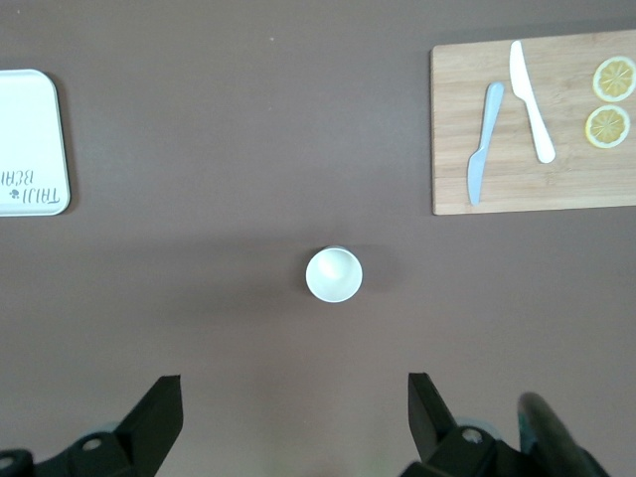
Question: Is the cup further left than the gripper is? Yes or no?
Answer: no

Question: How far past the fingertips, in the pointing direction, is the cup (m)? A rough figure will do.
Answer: 0.42 metres

